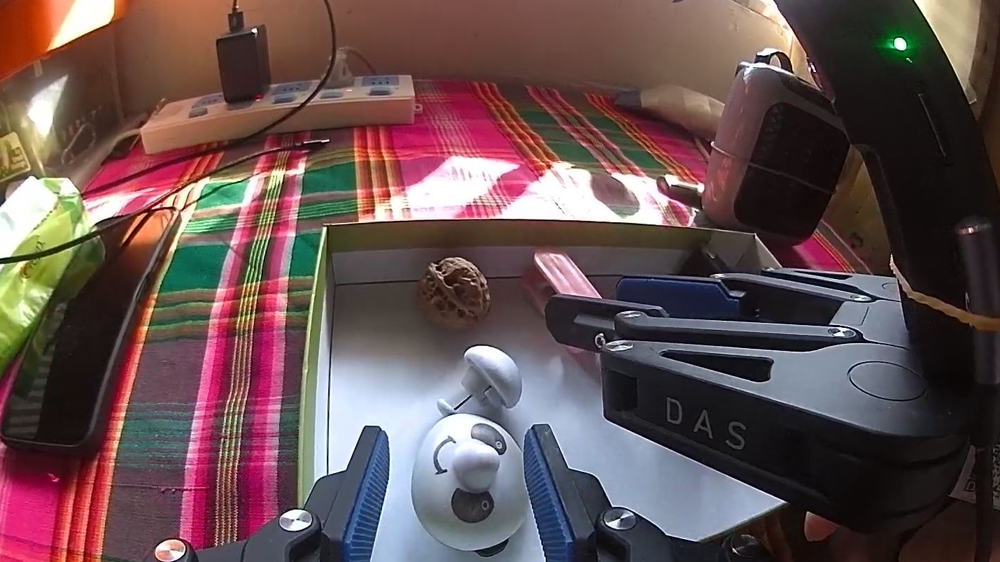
Out of the white egg-shaped toy at (467, 496) and the black phone at (89, 335), the one further from the camera is the black phone.
Along the camera's viewing axis, the charger at (243, 65) is 11.1 inches out.
Looking at the small white knob at (491, 370) and the walnut at (454, 295), what sits nearer the lens is the small white knob.
The pink bar at (558, 272) lies at roughly 7.0 inches from the camera.
The true width of the walnut at (454, 295) is 1.1 inches.
